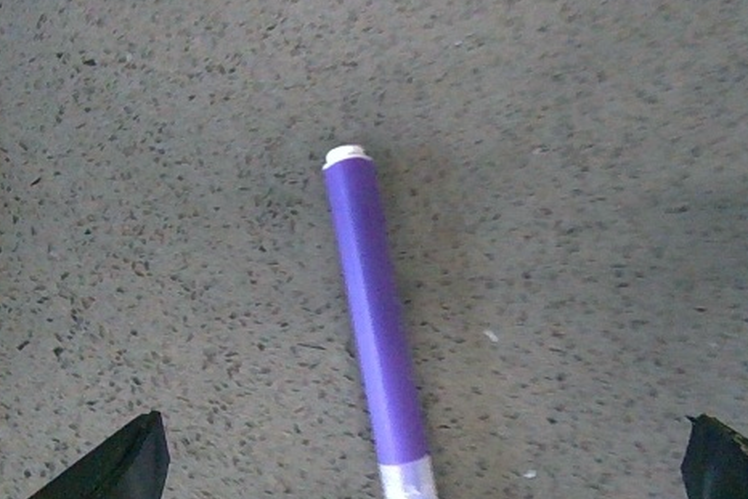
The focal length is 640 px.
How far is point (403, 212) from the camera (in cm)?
20.2
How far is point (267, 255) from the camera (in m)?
0.199
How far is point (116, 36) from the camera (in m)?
0.205
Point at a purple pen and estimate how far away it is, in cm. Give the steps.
Pixel: (382, 348)
Edges: (360, 371), (412, 361)
Apparent span = sqrt((412 - 360)**2 + (371 - 361)**2) = 53 px
Physical span ~ 1.5 cm
Depth = focal length * physical span / apparent span = 640 * 1.5 / 53 = 18.1 cm
